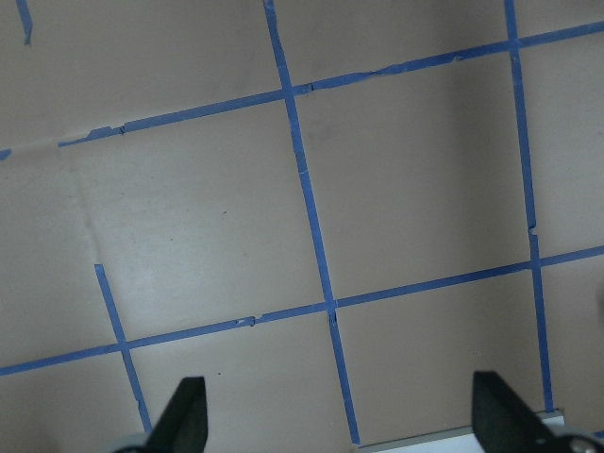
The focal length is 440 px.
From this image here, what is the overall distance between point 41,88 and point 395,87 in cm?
36.7

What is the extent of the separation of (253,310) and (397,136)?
0.25 m

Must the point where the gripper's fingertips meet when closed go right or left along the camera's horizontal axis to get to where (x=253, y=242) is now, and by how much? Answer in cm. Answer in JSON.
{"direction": "left", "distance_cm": 7.1}

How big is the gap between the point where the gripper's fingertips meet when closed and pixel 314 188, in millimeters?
329

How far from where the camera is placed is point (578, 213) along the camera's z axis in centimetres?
48.4

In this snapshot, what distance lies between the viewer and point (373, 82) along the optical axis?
453 millimetres

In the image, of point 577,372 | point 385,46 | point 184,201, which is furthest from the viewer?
point 577,372

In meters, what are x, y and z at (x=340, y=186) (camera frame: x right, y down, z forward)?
(0.036, -0.041, 0.474)

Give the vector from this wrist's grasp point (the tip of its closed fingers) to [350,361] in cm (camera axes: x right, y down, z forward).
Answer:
(4.0, 10.3, 35.6)

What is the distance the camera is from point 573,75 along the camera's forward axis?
0.45m

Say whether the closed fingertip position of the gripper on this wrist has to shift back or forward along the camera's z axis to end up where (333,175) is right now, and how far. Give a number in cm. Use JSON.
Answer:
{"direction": "forward", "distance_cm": 31.2}

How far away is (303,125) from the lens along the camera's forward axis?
1.510ft

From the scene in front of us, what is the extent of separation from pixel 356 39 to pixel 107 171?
296 millimetres

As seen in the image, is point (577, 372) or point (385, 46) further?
point (577, 372)

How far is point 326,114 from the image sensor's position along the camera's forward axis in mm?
459

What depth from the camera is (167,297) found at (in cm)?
49.6

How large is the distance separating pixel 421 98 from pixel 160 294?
358 millimetres

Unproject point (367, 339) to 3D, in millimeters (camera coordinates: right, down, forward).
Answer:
(70, 135, 510)

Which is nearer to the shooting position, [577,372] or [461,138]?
[461,138]

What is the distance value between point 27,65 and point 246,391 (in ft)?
1.40

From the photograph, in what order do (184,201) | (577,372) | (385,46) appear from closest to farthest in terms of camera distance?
1. (385,46)
2. (184,201)
3. (577,372)

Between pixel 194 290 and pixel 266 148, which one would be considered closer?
pixel 266 148

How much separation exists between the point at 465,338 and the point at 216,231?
314mm

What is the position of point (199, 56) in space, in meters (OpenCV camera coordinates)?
(-0.110, -0.171, 0.445)

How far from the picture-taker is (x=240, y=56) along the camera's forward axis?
44.5 centimetres

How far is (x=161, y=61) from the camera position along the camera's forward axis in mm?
445

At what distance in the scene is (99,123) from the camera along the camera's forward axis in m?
0.46
